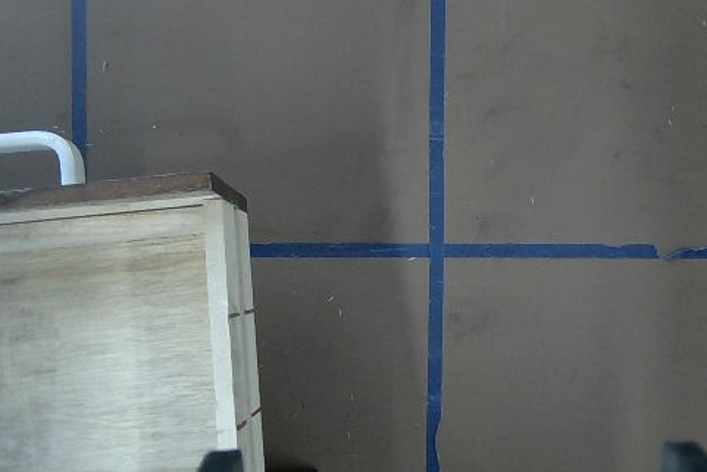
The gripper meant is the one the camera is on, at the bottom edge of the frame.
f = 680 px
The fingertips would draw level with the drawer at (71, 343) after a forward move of 200 millimetres.
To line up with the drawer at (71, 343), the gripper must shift left.
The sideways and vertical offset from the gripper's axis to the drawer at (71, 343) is 186 millimetres left and 35 millimetres down.
